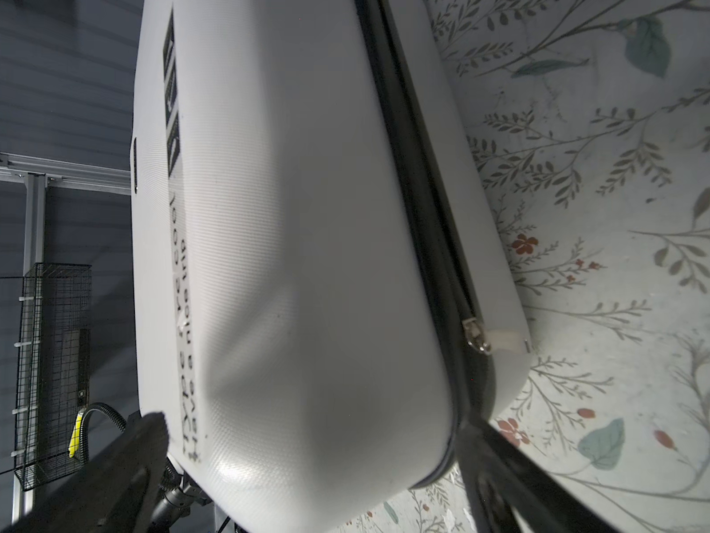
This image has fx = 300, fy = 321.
- pixel (488, 92) depth estimate: 24.3 cm
- pixel (53, 91) depth value: 43.4 cm
- closest between pixel (95, 216) and pixel (654, 219): pixel (654, 219)
- camera-to-pixel (522, 510) distance: 7.3 cm
- measured depth of pixel (453, 427): 13.2 cm
- direct distance pixel (95, 216)–pixel (488, 92): 86.8 cm
- lens-to-pixel (526, 411) distance: 22.9 cm
